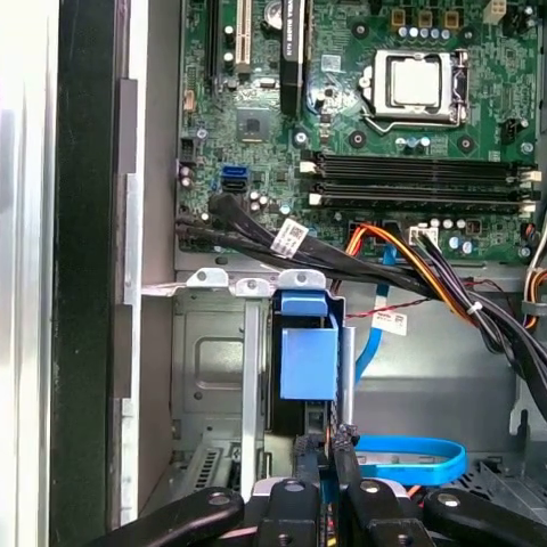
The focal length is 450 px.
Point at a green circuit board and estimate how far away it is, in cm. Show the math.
Position in the image: (221, 136)
Opposite edges: (180, 117), (535, 133)
Size in the image = √((535 - 180)² + (133 - 117)²) = 355 px
Actual size ≈ 24.4 cm
Distance = focal length × actual size / size in the image = 450 × 24.4 / 355 = 30.9 cm
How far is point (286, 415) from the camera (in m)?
0.170
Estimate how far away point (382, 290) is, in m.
0.270
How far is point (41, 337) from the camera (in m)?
0.318
